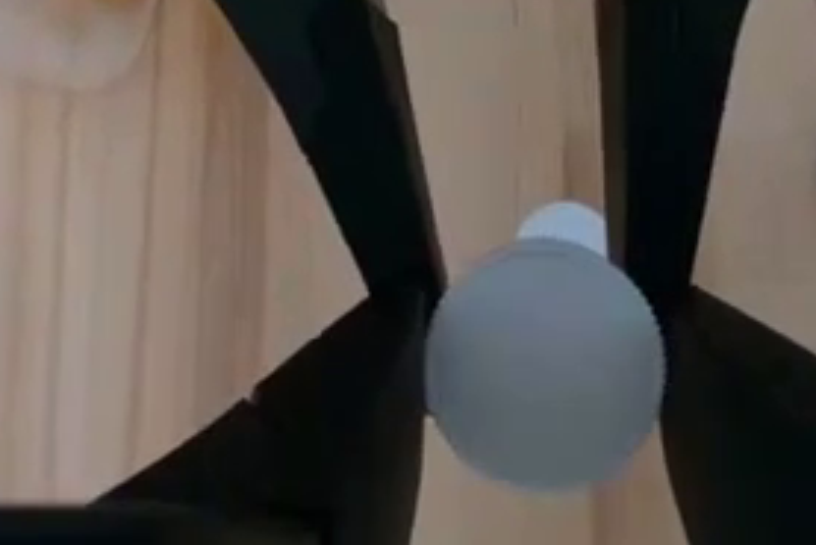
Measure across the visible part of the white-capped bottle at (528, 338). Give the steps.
Physical size ≈ 2.6 cm
Edge pixels: (485, 257), (603, 477)
Apparent size = √((603 − 485)² + (477 − 257)²) = 250 px
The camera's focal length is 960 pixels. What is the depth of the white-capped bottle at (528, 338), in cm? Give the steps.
Depth = focal length × physical size ÷ apparent size = 960 × 2.6 ÷ 250 = 10.0 cm
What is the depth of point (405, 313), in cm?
9.6
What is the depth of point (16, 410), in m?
0.35
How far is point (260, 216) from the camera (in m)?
0.35
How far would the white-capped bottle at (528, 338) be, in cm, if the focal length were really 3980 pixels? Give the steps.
Depth = focal length × physical size ÷ apparent size = 3980 × 2.6 ÷ 250 = 41.4 cm
